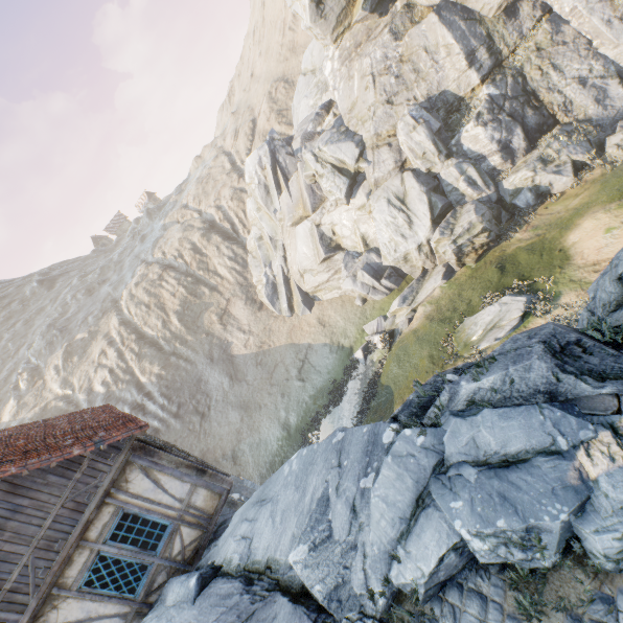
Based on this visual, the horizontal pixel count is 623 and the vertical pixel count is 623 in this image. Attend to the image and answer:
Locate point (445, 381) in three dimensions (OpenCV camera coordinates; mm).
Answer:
(2683, 1381, 6695)

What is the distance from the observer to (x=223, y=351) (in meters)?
34.3

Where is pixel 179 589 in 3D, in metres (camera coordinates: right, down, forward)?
(-2.85, 5.98, 7.31)

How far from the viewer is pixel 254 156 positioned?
1291 inches

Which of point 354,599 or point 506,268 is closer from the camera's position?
point 354,599

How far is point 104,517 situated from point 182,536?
1.96 m

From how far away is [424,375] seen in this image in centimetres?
1745

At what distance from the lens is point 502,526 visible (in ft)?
13.3

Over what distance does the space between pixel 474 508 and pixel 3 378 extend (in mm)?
70954

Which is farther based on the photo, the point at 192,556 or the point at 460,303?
the point at 460,303

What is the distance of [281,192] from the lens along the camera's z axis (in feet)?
103

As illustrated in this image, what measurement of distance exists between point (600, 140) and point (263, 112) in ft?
131

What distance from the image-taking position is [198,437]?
97.4 ft

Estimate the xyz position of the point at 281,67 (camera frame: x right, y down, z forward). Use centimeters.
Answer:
(-420, -3441, 4664)

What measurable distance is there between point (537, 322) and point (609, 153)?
9.67 metres

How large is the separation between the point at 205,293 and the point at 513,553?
3907 cm

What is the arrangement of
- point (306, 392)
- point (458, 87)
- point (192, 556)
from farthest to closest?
point (306, 392) > point (458, 87) > point (192, 556)

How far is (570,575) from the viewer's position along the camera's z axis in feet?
12.2

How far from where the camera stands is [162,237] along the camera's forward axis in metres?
53.6

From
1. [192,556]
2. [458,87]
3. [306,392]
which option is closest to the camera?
[192,556]

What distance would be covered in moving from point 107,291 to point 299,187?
43702mm

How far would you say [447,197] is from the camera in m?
21.2

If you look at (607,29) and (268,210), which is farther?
(268,210)
